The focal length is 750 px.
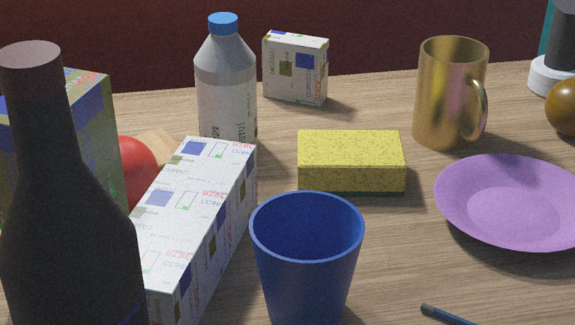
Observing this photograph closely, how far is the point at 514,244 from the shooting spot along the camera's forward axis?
68.5 cm

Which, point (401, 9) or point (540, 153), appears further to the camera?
point (401, 9)

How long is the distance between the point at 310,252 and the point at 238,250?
8.4 centimetres

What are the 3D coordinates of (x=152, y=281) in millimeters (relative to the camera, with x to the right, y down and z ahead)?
(-100, 88, 555)

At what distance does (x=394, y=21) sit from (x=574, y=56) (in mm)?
338

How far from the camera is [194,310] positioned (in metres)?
0.60

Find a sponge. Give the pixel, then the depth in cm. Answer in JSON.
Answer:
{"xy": [351, 162], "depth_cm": 74.5}

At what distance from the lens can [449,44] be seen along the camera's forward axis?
836mm

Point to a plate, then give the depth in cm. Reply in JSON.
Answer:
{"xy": [510, 201], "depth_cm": 75.0}

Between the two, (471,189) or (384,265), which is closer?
(384,265)

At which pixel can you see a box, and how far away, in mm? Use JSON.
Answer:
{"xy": [295, 68], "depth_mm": 898}

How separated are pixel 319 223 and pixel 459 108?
261 millimetres

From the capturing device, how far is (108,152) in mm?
633

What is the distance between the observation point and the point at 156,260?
575mm

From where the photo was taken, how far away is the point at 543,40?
2719 mm

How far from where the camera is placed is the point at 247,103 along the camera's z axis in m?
0.79

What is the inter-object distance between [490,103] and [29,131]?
68.2cm

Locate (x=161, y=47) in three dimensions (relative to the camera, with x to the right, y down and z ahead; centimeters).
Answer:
(-19.1, -17.4, 113.6)

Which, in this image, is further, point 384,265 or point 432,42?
point 432,42

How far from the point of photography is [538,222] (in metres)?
0.72
